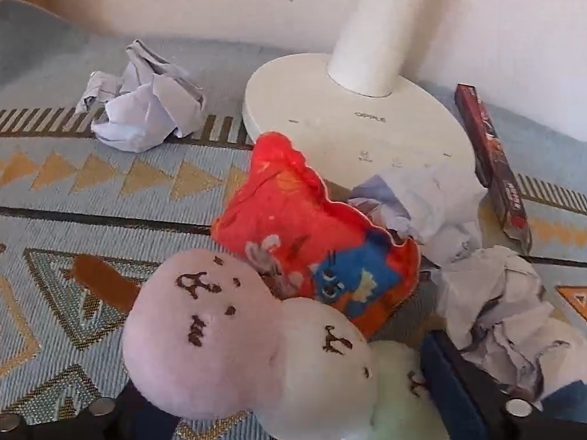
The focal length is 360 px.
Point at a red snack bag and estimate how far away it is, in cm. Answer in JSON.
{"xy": [319, 247], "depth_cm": 12.5}
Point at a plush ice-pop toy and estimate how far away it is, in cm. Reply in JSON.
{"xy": [406, 438], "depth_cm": 9.3}
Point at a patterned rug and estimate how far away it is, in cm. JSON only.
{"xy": [29, 161], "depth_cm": 15.1}
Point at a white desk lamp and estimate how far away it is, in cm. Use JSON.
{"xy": [345, 109], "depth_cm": 21.0}
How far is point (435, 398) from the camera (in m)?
0.095
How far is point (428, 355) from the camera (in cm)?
10.3
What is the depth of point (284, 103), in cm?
19.8
